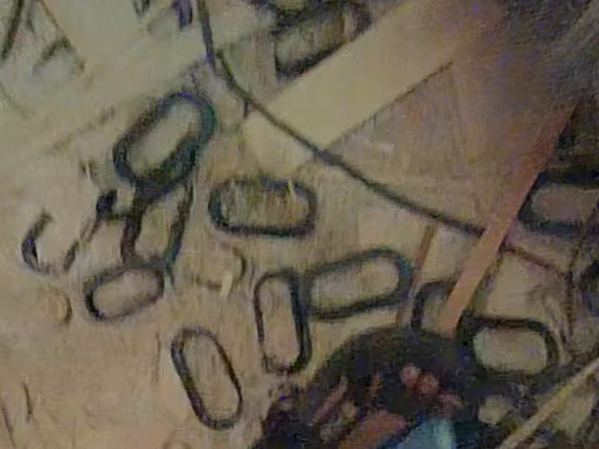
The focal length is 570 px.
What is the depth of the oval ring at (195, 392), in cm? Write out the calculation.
Edges: (184, 327), (228, 429)
Real size ≈ 10.3 cm
Size in the image = √((228 - 184)² + (429 - 327)²) = 111 px
Depth = focal length × real size / size in the image = 570 × 10.3 / 111 = 52.9 cm
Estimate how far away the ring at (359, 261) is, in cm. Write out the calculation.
Edges: (303, 298), (412, 269)
Real size ≈ 10.5 cm
Size in the image = √((412 - 303)² + (298 - 269)²) = 113 px
Depth = focal length × real size / size in the image = 570 × 10.5 / 113 = 53.0 cm
